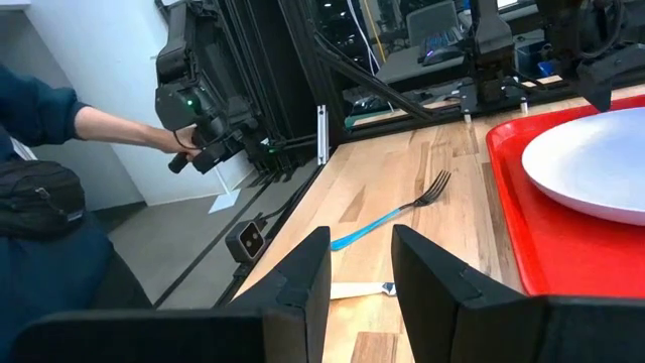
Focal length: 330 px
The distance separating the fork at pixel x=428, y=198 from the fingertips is 399 millimetres.
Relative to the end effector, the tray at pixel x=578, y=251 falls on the right.
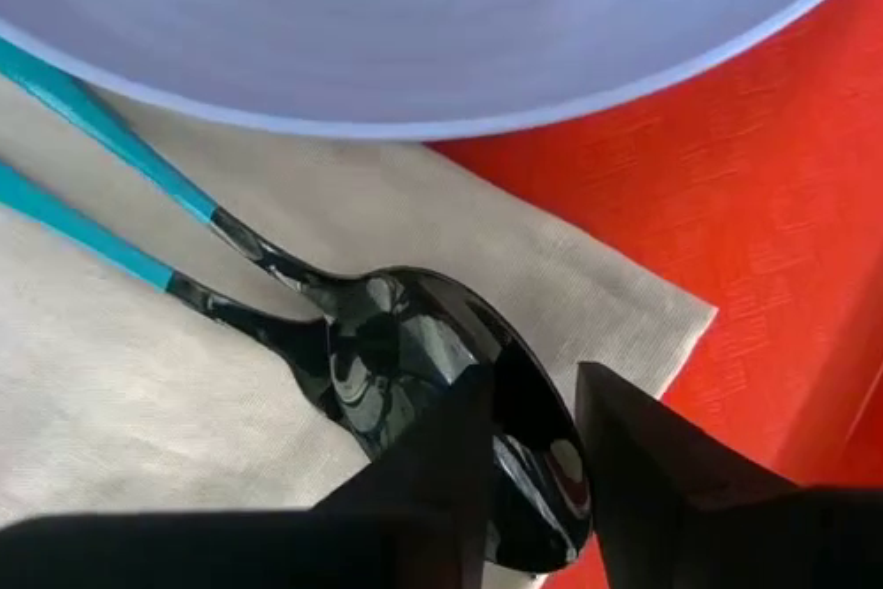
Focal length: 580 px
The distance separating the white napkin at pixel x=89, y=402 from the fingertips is 95 millimetres.
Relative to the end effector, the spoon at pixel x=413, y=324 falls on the left.
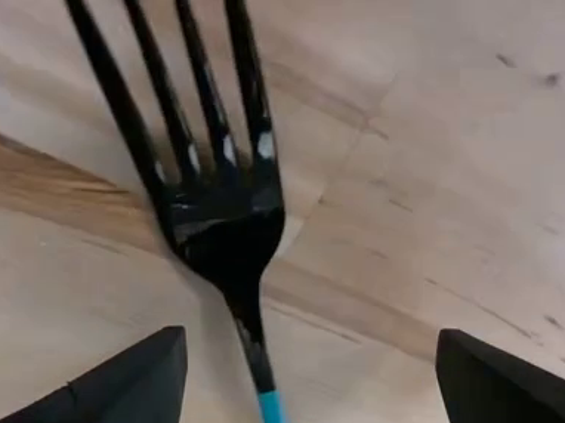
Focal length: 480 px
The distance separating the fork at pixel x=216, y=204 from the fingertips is 41 millimetres.
